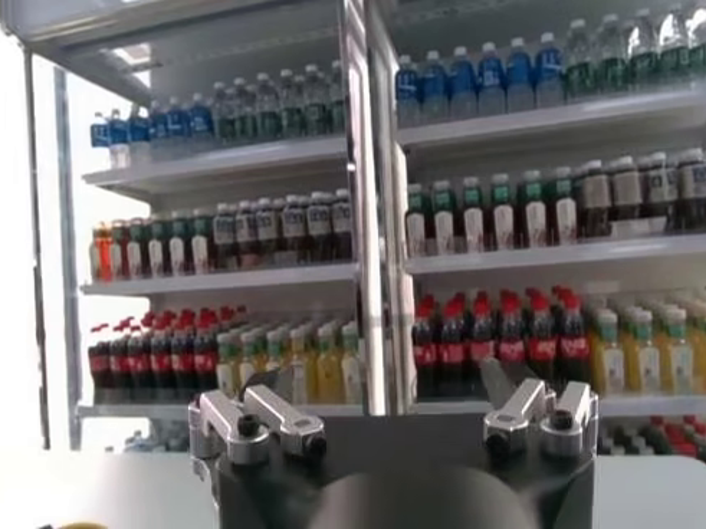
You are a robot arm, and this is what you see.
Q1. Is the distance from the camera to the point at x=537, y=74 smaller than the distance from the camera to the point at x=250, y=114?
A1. Yep

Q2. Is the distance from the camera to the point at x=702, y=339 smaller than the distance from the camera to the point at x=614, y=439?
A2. Yep

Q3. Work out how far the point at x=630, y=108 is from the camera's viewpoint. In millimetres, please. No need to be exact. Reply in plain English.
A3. It's 1093 millimeters away.

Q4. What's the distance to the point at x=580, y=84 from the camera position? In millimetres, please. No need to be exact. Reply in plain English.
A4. Maybe 1162 millimeters.

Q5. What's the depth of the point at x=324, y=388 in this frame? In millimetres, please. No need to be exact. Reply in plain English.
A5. Close to 1253 millimeters.

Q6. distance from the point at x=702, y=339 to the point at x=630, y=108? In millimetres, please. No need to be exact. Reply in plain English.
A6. Just about 554 millimeters.

